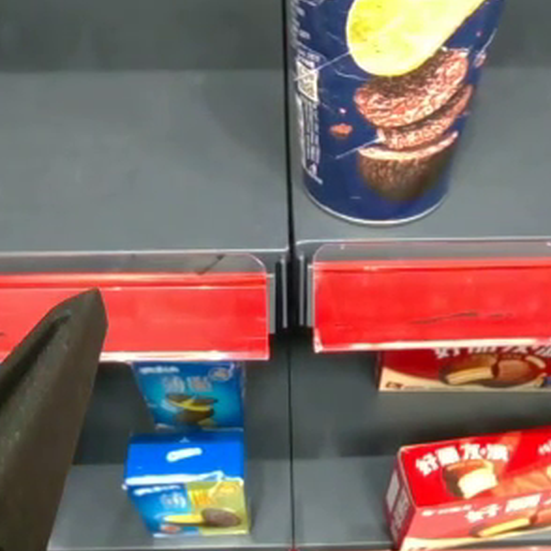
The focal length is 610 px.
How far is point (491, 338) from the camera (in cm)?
26.5
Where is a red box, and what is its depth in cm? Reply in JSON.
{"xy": [484, 488], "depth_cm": 47.3}
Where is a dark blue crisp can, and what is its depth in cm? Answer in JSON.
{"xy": [388, 57], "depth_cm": 20.3}
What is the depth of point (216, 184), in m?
0.278
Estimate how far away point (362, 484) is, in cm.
56.3
